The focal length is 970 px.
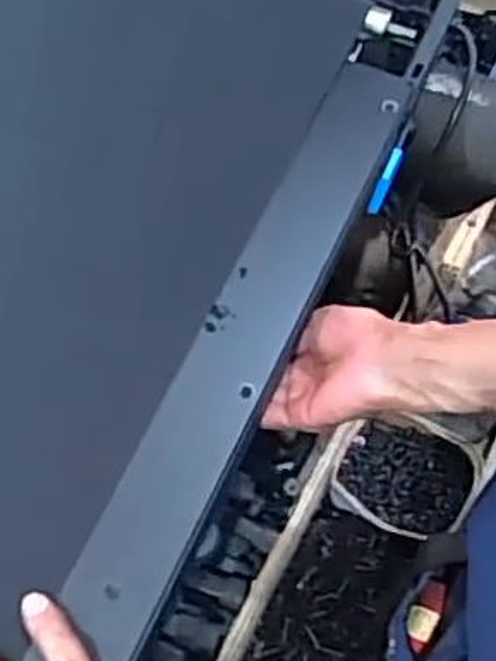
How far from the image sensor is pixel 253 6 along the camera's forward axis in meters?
0.82

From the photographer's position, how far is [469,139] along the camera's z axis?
32.10 inches

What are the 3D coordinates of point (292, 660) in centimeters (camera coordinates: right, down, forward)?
(3.8, 28.8, 87.1)

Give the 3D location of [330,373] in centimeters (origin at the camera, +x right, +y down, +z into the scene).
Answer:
(5.7, 2.9, 67.9)

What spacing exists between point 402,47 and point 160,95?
0.741 ft

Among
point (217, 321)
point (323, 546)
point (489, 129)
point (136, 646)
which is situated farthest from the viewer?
point (323, 546)

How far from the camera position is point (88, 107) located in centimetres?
88.1

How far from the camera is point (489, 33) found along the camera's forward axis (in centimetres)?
121.8

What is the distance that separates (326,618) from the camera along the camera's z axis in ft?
2.89

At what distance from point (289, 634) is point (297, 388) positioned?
0.30m

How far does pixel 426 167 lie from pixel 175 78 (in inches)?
9.37

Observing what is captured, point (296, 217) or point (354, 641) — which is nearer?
point (296, 217)

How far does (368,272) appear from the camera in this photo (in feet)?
3.51

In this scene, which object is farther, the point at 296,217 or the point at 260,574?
the point at 260,574

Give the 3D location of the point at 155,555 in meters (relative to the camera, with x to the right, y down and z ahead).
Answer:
(-0.057, 0.138, 0.603)

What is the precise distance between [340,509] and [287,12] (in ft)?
1.46

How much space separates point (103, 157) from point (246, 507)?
0.36m

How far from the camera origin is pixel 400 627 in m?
0.60

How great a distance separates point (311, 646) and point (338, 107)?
468 mm

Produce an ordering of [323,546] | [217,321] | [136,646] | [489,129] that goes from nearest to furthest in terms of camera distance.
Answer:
1. [136,646]
2. [217,321]
3. [489,129]
4. [323,546]

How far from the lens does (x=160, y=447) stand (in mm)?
636

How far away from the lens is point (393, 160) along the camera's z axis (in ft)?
2.54

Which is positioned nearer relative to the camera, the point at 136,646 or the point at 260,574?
the point at 136,646
